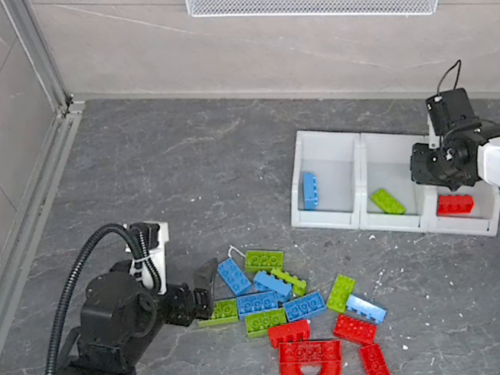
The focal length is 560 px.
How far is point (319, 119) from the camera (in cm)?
119.8
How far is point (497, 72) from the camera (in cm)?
122.9
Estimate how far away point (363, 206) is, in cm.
98.3
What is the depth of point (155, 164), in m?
1.121
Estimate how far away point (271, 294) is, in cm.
92.6
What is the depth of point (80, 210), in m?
1.049
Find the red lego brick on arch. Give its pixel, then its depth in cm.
(297, 330), 87.7 cm
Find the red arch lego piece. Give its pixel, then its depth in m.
(310, 369), 0.865 m
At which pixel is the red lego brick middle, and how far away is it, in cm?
(362, 332), 87.8 cm
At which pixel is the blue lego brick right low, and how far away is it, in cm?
(377, 314), 88.7 cm
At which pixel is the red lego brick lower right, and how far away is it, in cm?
(380, 374), 83.9 cm
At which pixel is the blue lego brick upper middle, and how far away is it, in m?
(269, 282), 0.921 m
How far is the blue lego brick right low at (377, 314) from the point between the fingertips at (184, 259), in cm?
31.5
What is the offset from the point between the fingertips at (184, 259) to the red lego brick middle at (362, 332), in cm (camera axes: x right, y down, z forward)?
26.9, 12.6, 5.2
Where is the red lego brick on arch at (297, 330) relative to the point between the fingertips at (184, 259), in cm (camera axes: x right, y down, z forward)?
16.6, 12.4, 5.1
